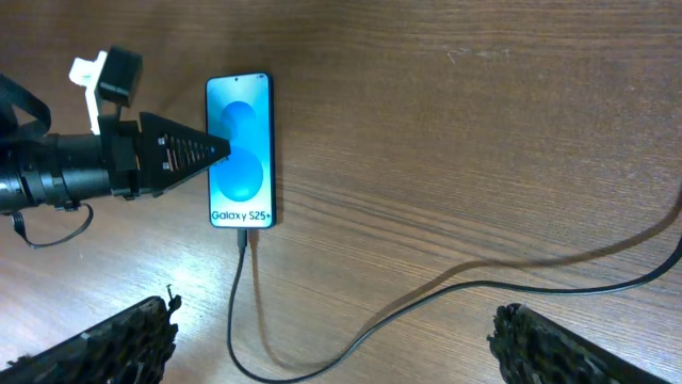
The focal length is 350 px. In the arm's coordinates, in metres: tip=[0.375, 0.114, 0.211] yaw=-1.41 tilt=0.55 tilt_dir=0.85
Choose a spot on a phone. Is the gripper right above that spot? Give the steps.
Phone: pixel (238, 92)
Going straight down, the gripper lands at: (431, 230)
Gap right in the picture ≈ -0.195 m
Gap up in the picture ≈ 0.134 m
Picture right, in the arm's axes = (cos(yaw), sin(yaw)) = (cos(-1.41), sin(-1.41)) = (0.160, -0.987)
Picture up, in the arm's axes = (-sin(yaw), cos(yaw)) = (0.987, 0.160)
Move = gap right × picture right + gap up × picture up = -0.195 × (0.160, -0.987) + 0.134 × (0.987, 0.160) = (0.101, 0.214) m
Target = tip + move = (0.375, 0.114) + (0.101, 0.214) = (0.476, 0.328) m
Distance to move = √(0.101² + 0.214²) = 0.237 m
Lined up (within 0.02 m)? 0.237 ≥ 0.02, so no
